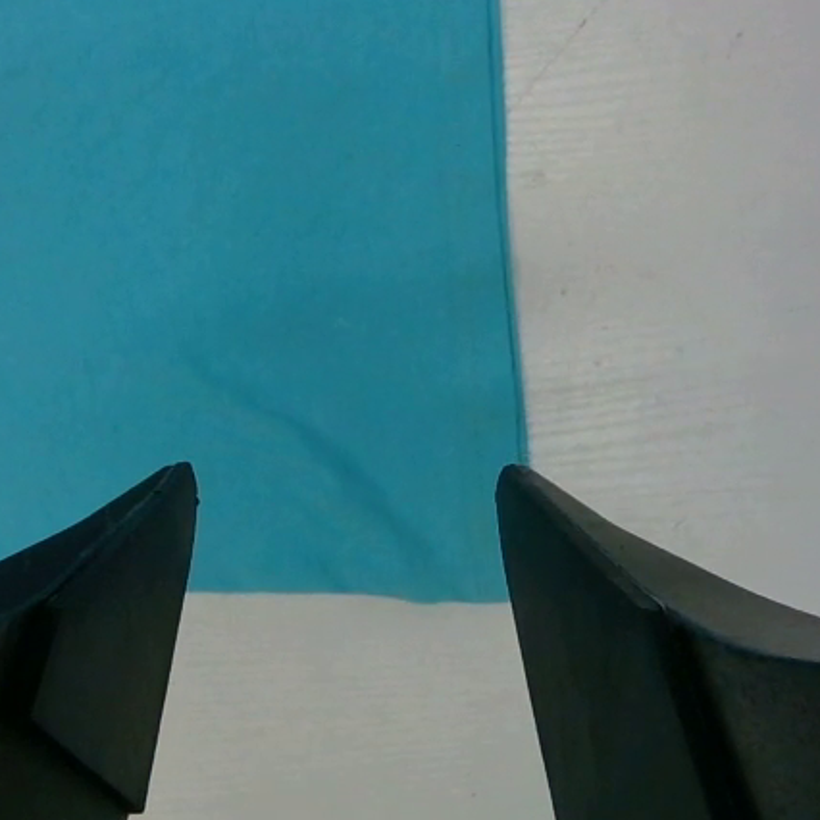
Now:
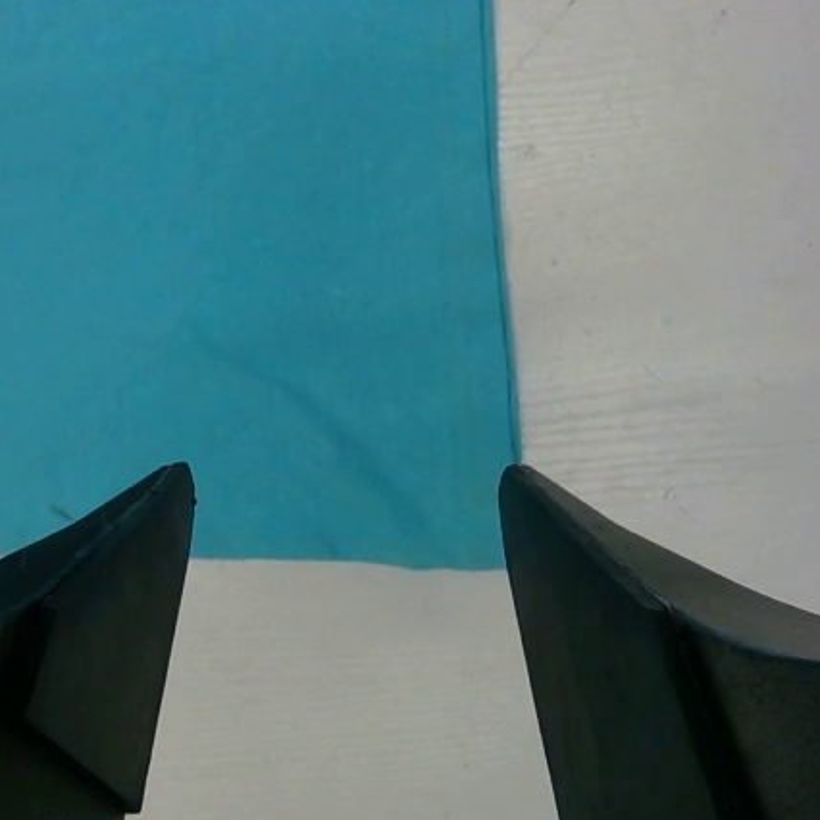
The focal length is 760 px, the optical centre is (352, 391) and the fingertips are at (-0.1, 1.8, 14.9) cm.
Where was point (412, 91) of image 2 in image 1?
[418, 116]
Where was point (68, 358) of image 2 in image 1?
[61, 389]
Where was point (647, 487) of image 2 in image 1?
[658, 518]
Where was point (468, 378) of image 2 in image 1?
[476, 409]
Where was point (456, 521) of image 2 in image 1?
[464, 553]
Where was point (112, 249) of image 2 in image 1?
[108, 277]
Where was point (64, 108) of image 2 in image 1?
[57, 132]
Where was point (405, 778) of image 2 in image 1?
[411, 808]
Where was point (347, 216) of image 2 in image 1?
[351, 245]
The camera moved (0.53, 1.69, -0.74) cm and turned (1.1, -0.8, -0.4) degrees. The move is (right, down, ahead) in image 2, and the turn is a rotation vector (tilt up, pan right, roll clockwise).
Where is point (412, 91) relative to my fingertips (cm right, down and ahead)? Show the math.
In image 1: (418, 116)
Lens distortion: small
Without the rotation = (418, 116) rotated by (-1.1, 0.8, 0.4) degrees = (430, 133)
Parallax in y = 133 - 91 = 42 px
Pixels from centre = 133 - 391 = -258 px
Depth = (focal length * move down - pixels from centre * move ahead) / parallax = (760 * 1.69 - (-258) * (-0.74)) / 42 = (1284.4 - 190.92) / 42 = 1093.48 / 42 = 26.0 cm
Right of the camera = (x - centre x) * depth / focal length = (412 - 352) * 26.0 / 760 = 2.1 cm
Down from the camera = (y - centre y) * depth / focal length = (91 - 391) * 26.0 / 760 = -10.3 cm
Offset = (right, down, depth) - fingertips = (2.1, -10.3, 26.0) - (-0.1, 1.8, 14.9) = (2.2, -12.1, 11.1) cm
Between the fingers? no
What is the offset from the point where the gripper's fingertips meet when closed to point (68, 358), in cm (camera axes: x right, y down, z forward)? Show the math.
In image 1: (61, 389)
Lens distortion: small
Without the rotation = (61, 389) rotated by (-1.1, 0.8, 0.4) degrees = (73, 402)
Parallax in y = 402 - 358 = 44 px
Pixels from centre = 402 - 391 = 11 px
Depth = (focal length * move down - pixels from centre * move ahead) / parallax = (760 * 1.69 - 11 * (-0.74)) / 44 = (1284.4 - (-8.14)) / 44 = 1292.54 / 44 = 29.4 cm
Right of the camera = (x - centre x) * depth / focal length = (68 - 352) * 29.4 / 760 = -11.0 cm
Down from the camera = (y - centre y) * depth / focal length = (358 - 391) * 29.4 / 760 = -1.3 cm
Offset = (right, down, depth) - fingertips = (-11.0, -1.3, 29.4) - (-0.1, 1.8, 14.9) = (-10.9, -3.1, 14.5) cm
Between the fingers? no
